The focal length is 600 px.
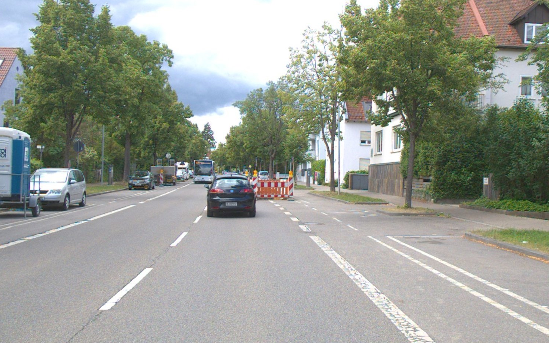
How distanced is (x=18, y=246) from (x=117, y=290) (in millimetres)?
5623

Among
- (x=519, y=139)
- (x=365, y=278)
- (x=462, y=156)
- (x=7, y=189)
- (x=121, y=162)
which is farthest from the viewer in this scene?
(x=121, y=162)

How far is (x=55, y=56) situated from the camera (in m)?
32.1

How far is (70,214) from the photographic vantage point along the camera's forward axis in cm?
2189

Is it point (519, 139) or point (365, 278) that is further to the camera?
point (519, 139)

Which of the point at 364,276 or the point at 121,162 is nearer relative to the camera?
the point at 364,276

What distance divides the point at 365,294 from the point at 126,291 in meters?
3.10

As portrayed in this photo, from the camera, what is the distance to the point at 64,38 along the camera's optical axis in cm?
3341

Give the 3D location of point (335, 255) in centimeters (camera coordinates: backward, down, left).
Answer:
(-1138, 154, -116)

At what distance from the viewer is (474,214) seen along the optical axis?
22.5 metres

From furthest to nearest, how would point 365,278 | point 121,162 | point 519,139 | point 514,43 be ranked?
point 121,162 > point 514,43 > point 519,139 > point 365,278

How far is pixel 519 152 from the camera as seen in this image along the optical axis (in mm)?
22647

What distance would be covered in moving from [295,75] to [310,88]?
10.1 feet

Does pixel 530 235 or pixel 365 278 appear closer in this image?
pixel 365 278

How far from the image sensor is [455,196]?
101 feet

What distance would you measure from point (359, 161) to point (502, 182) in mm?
37560

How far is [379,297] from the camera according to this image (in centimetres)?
759

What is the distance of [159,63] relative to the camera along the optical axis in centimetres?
5982

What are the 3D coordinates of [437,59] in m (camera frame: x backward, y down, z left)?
(-22.90, -4.10, -6.26)

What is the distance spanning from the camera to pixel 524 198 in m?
23.3

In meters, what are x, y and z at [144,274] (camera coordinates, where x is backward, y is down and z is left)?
(-9.12, 1.50, 1.98)

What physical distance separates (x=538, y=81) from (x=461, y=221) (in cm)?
515

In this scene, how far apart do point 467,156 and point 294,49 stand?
53.8 ft
